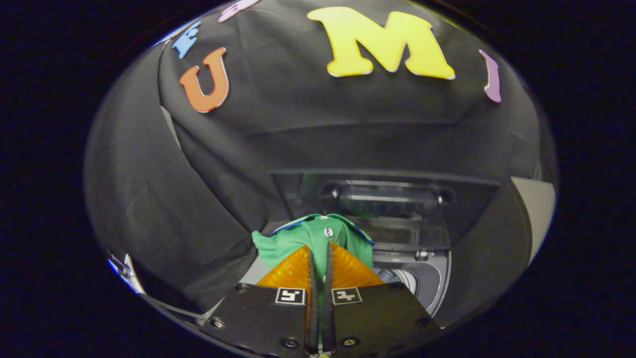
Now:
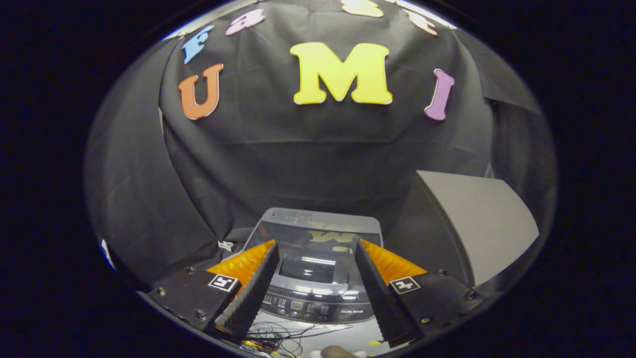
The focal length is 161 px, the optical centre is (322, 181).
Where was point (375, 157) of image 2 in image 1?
[436, 144]
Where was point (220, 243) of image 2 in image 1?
[255, 239]
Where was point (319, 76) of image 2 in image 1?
[357, 42]
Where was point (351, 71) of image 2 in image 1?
[397, 37]
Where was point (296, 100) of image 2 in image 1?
[332, 72]
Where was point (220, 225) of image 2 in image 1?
[253, 221]
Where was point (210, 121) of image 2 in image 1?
[224, 111]
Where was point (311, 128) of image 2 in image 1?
[358, 106]
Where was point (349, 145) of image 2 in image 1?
[408, 128]
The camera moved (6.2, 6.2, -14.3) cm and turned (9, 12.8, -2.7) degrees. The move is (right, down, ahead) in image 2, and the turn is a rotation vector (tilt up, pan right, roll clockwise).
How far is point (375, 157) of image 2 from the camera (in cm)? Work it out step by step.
Match in image 1: (436, 144)
Lens distortion: too large to triangulate
Estimated depth ≈ 67.3 cm
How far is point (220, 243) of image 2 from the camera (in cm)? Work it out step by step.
Match in image 1: (255, 239)
Lens distortion: too large to triangulate
Estimated depth ≈ 100.5 cm
